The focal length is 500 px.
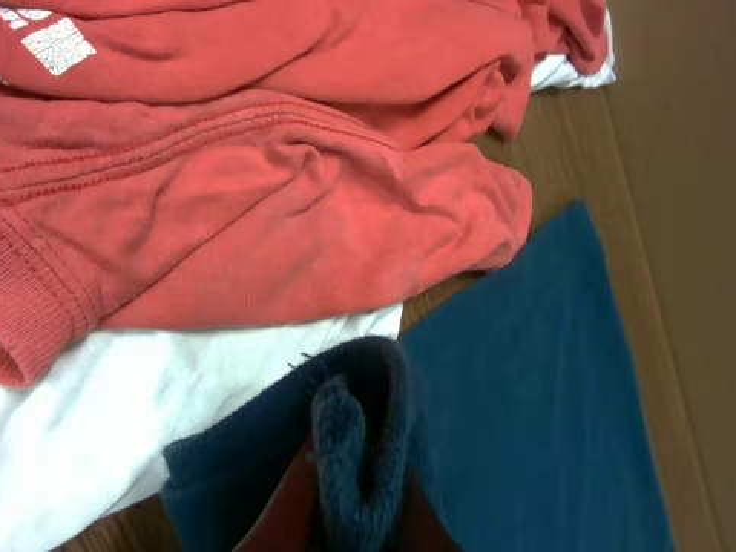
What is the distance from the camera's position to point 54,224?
0.395ft

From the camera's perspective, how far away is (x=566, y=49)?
346 millimetres

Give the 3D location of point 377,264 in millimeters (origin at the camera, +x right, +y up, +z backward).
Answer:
(4, 5, -198)

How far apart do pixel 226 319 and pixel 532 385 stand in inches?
7.70

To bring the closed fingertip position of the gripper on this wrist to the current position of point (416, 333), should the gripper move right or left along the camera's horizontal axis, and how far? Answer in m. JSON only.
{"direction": "right", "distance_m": 0.026}

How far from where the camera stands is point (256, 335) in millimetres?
170

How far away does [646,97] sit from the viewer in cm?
43.6

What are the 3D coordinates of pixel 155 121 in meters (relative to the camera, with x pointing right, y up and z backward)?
(-0.061, 0.044, -0.141)

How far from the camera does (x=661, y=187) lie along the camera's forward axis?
44.9cm

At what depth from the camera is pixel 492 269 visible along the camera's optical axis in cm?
27.3

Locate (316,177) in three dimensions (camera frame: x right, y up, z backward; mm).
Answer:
(-19, 36, -181)

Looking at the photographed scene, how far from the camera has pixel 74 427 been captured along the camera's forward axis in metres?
0.129

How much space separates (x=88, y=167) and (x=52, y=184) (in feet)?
0.033

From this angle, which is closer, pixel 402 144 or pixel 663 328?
pixel 402 144

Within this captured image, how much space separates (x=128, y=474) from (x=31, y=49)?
0.115 m

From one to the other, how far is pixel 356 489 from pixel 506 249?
21.5cm

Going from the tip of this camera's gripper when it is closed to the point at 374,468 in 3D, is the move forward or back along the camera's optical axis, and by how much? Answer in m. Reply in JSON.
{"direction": "back", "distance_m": 0.020}

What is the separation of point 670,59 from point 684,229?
0.476ft

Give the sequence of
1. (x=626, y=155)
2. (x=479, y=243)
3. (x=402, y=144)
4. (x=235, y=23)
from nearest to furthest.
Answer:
1. (x=235, y=23)
2. (x=402, y=144)
3. (x=479, y=243)
4. (x=626, y=155)

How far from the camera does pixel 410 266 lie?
0.205 metres

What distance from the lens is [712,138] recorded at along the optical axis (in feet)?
1.353

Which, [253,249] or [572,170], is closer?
[253,249]

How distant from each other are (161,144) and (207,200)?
21 mm

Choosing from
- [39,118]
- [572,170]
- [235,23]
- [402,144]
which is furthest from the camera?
[572,170]

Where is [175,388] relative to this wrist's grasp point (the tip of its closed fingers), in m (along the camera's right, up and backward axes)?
(-0.055, 0.000, -0.054)

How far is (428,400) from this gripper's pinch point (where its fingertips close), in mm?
132

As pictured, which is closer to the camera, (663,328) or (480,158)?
(480,158)
